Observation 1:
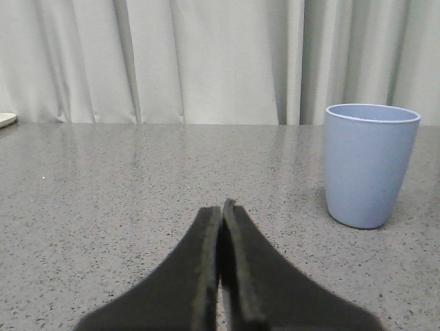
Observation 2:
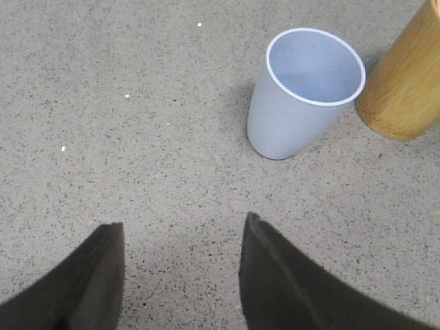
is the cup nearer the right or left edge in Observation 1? Right.
